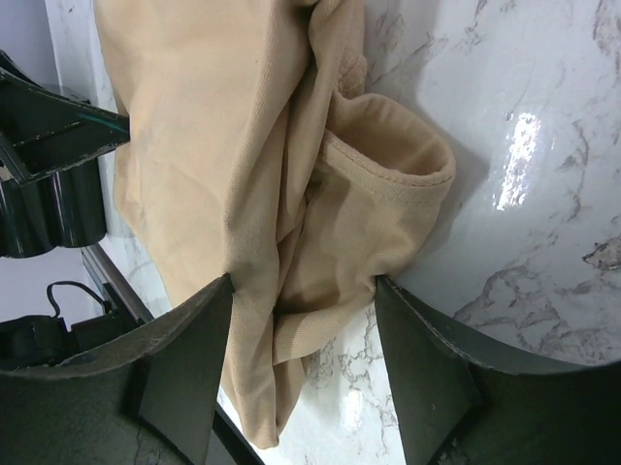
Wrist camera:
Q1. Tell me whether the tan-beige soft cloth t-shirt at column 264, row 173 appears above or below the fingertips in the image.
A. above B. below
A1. A.

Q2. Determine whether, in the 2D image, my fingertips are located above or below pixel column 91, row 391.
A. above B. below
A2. A.

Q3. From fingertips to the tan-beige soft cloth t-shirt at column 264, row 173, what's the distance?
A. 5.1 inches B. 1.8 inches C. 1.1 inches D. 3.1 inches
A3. B.

